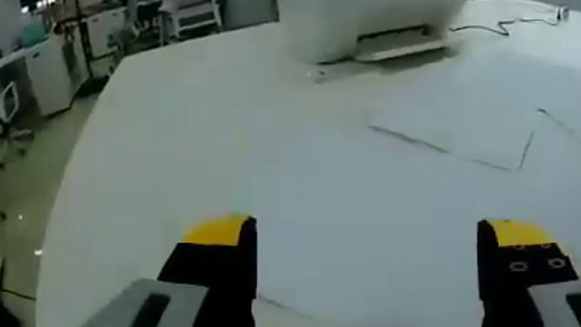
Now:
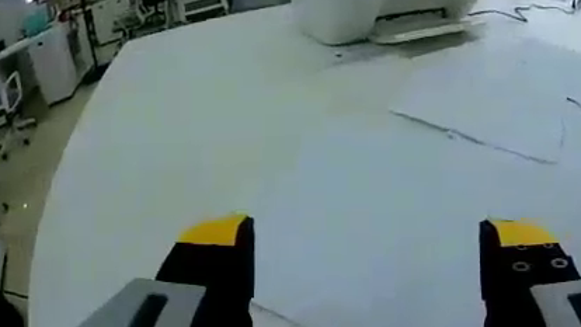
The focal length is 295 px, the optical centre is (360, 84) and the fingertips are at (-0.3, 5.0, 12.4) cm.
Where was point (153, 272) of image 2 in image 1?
[155, 273]
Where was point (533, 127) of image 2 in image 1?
[501, 136]
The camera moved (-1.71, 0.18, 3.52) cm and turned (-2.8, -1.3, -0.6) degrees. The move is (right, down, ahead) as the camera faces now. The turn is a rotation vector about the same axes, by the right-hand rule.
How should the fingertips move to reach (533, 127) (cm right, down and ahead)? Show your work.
In image 1: (501, 136)
Lens distortion: too large to triangulate
Depth ~ 29.7 cm
Right of the camera ~ 20.1 cm
Down from the camera ~ 4.9 cm
From the fingertips = (right, down, depth) - fingertips = (20.1, 4.9, 29.7) - (-0.3, 5.0, 12.4) = (20.4, -0.1, 17.3) cm
Between the fingers? no
